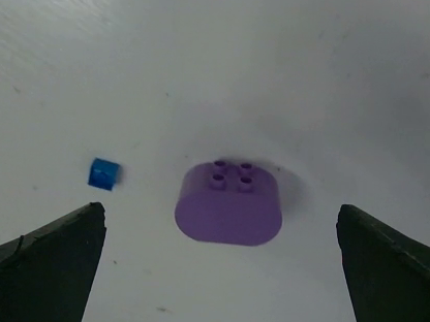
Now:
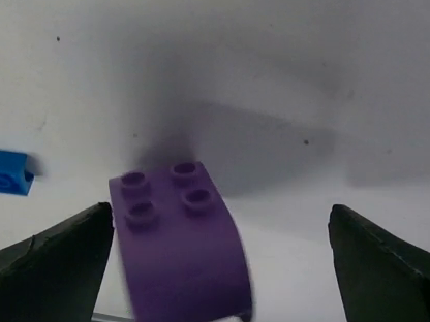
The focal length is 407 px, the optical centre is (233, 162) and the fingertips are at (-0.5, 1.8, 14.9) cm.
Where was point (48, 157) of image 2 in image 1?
[131, 168]
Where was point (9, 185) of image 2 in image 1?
[104, 181]
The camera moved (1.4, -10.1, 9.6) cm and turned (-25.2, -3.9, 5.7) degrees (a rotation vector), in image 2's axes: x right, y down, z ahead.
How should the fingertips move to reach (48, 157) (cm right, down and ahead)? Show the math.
Match in image 1: (131, 168)
Lens distortion: small
Corrected for the turn = (131, 168) rotated by (25.2, 3.9, -5.7) degrees = (144, -10)
Shift in y = -10 - 157 = -167 px
Pixels from centre = -10 - 162 = -172 px
Depth = (focal length * move down - pixels from centre * move ahead) / shift = (407 * (-10.1) - (-172) * 9.6) / (-167) = (-4110.7 - (-1651.2)) / (-167) = -2459.5 / (-167) = 14.7 cm
Right of the camera = (x - centre x) * depth / focal length = (48 - 233) * 14.7 / 407 = -6.7 cm
Down from the camera = (y - centre y) * depth / focal length = (157 - 162) * 14.7 / 407 = -0.2 cm
Offset = (right, down, depth) - fingertips = (-6.7, -0.2, 14.7) - (-0.5, 1.8, 14.9) = (-6.2, -2.0, -0.2) cm
Between the fingers? no
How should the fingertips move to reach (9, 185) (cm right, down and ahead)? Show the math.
Match in image 1: (104, 181)
Lens distortion: small
Corrected for the turn = (104, 181) rotated by (25.2, 3.9, -5.7) degrees = (119, 8)
Shift in y = 8 - 185 = -177 px
Pixels from centre = 8 - 162 = -154 px
Depth = (focal length * move down - pixels from centre * move ahead) / shift = (407 * (-10.1) - (-154) * 9.6) / (-177) = (-4110.7 - (-1478.4)) / (-177) = -2632.3 / (-177) = 14.9 cm
Right of the camera = (x - centre x) * depth / focal length = (9 - 233) * 14.9 / 407 = -8.2 cm
Down from the camera = (y - centre y) * depth / focal length = (185 - 162) * 14.9 / 407 = 0.8 cm
Offset = (right, down, depth) - fingertips = (-8.2, 0.8, 14.9) - (-0.5, 1.8, 14.9) = (-7.7, -1.0, 0.0) cm
Between the fingers? no
